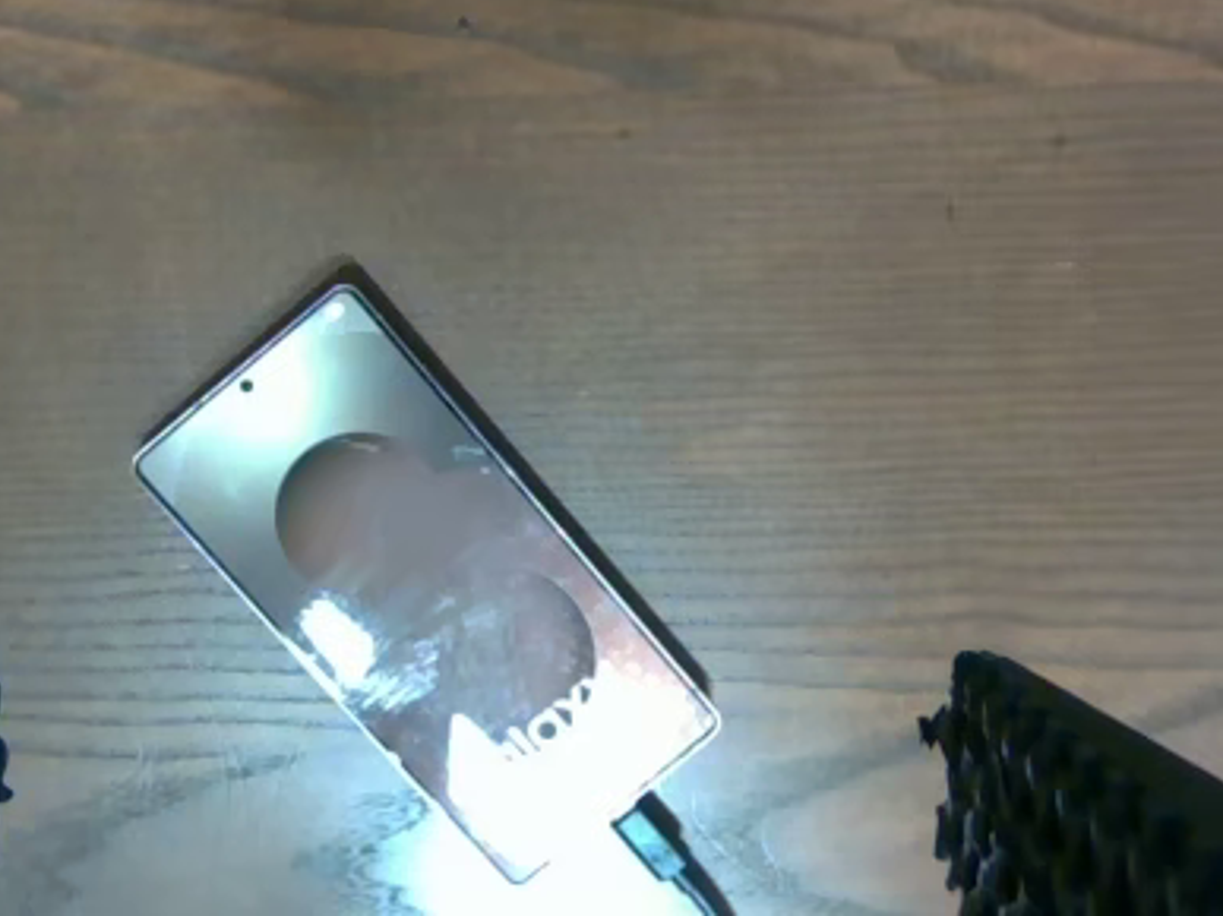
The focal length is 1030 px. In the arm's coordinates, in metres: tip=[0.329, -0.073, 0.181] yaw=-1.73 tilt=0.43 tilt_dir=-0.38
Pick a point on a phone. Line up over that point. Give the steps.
Phone: pixel (333, 475)
Spot straight below the gripper: (429, 449)
Error right in the picture ≈ -0.025 m
Error up in the picture ≈ -0.007 m
Picture right, in the arm's axes = (cos(yaw), sin(yaw)) = (cos(-1.73), sin(-1.73)) = (-0.159, -0.987)
Picture up, in the arm's axes = (-sin(yaw), cos(yaw)) = (0.987, -0.159)
Move = error right * picture right + error up * picture up = -0.025 * (-0.159, -0.987) + (-0.007) * (0.987, -0.159) = (-0.003, 0.026) m
Goal = tip + move = (0.329, -0.073) + (-0.003, 0.026) = (0.326, -0.047) m
Distance to move = sqrt((-0.003)^2 + 0.026^2) = 0.026 m
Lined up before the move (within 0.02 m)? 0.026 >= 0.02, so no
